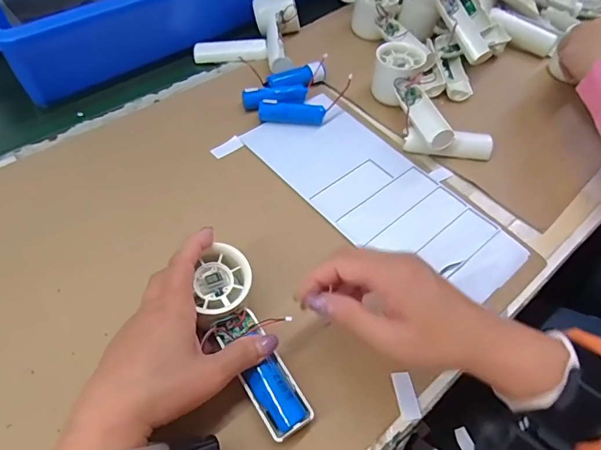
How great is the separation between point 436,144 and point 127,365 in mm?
355

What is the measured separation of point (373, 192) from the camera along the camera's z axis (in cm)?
46.6

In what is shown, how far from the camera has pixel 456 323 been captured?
0.909 feet

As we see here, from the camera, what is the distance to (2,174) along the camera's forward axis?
1.459 ft

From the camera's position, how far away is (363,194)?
0.463 m

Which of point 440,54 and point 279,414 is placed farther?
point 440,54

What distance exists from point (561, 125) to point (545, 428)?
40.7cm

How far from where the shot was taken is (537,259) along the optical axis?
434mm

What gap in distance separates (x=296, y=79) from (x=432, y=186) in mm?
203

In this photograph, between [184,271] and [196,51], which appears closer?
[184,271]

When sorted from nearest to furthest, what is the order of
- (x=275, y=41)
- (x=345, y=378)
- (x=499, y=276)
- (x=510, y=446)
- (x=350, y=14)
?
(x=510, y=446) → (x=345, y=378) → (x=499, y=276) → (x=275, y=41) → (x=350, y=14)

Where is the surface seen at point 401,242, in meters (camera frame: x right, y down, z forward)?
(0.094, 0.017, 0.423)

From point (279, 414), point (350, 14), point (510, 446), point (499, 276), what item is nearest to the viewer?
point (510, 446)

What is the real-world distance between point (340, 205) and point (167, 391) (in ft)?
0.827

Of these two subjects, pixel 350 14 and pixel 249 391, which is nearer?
pixel 249 391

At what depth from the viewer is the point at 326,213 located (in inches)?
17.53

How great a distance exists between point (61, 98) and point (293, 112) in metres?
0.270

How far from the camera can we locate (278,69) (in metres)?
0.549

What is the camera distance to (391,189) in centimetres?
46.8

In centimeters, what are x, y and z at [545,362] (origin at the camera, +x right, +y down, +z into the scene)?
(14.9, 8.4, 27.5)

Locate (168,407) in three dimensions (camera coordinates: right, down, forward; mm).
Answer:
(-76, 106, 261)

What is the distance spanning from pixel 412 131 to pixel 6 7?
1.797 feet

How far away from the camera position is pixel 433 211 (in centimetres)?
45.1
